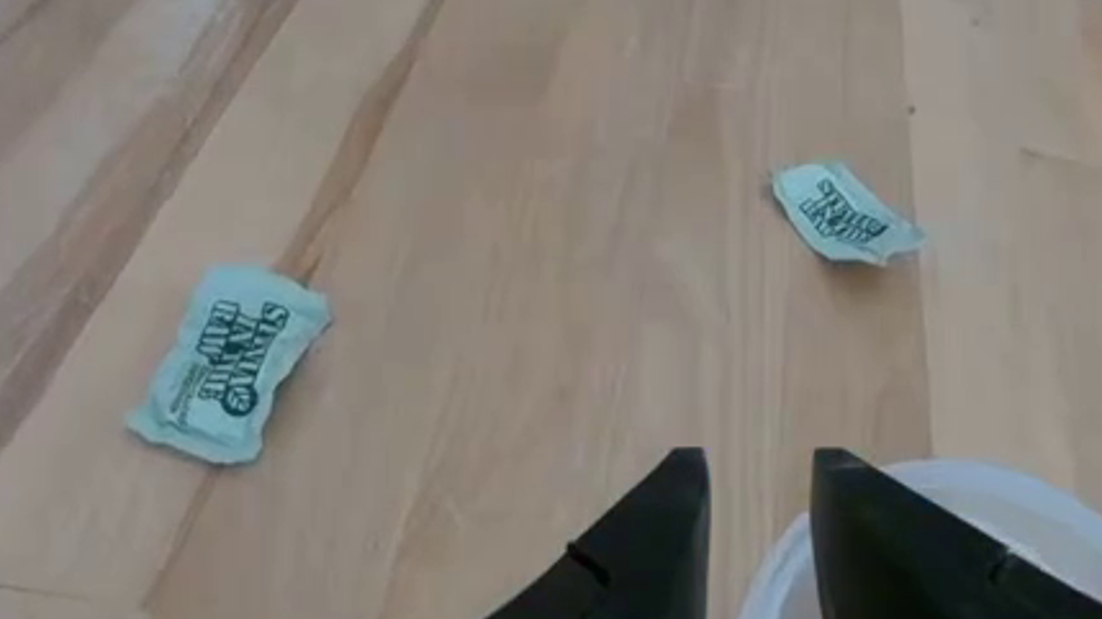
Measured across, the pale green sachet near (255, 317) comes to 28 mm.
